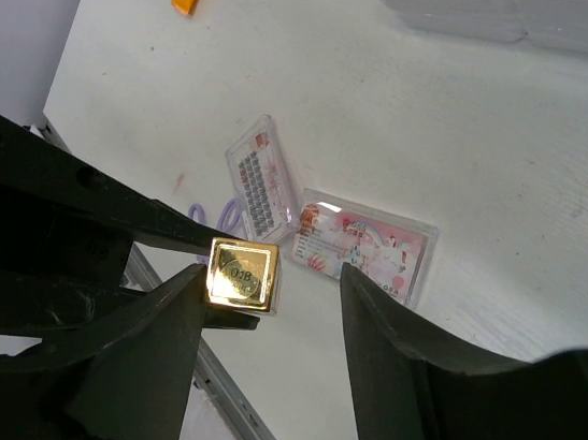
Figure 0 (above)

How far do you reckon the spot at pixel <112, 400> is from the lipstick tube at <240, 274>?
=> 6.9 cm
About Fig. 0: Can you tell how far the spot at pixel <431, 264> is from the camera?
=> 29.3 cm
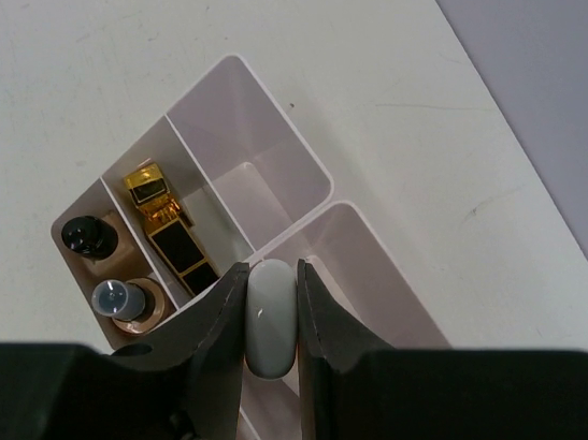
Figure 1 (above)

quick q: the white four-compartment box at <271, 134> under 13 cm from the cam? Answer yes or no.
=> No
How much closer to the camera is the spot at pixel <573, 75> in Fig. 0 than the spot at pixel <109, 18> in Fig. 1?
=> 12.8 cm
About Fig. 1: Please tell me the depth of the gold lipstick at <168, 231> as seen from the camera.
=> 25.7 cm
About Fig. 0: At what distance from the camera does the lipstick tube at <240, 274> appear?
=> 13.9 cm
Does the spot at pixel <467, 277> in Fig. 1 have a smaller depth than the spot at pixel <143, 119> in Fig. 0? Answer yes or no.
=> Yes
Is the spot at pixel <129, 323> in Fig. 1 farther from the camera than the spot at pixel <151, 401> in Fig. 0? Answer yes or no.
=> Yes
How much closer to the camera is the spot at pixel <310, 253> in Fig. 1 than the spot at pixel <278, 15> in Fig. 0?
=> 8.2 cm
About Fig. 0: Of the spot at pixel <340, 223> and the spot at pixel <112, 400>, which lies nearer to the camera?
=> The spot at pixel <112, 400>
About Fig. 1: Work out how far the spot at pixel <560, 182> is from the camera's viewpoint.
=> 33.4 cm
